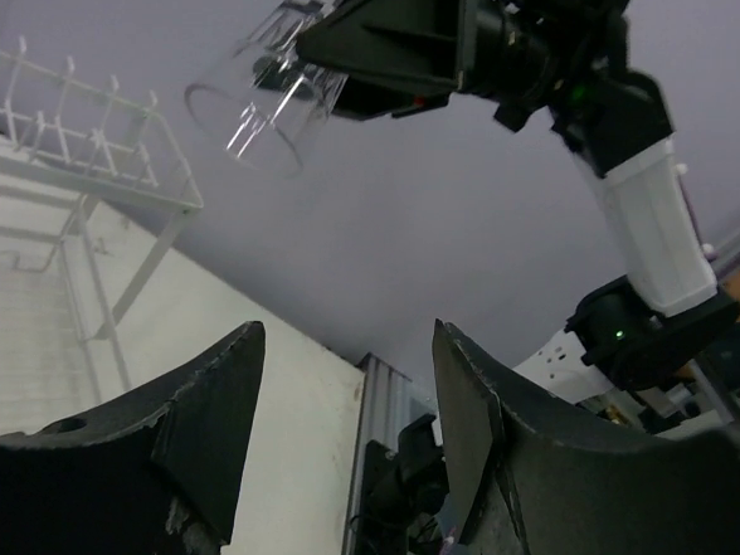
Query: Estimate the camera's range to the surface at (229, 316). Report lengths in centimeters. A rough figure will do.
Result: 74
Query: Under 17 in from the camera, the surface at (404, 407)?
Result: No.
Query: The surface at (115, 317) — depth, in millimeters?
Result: 473
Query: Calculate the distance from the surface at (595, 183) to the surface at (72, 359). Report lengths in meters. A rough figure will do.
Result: 0.54
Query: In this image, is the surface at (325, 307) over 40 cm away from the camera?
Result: Yes.
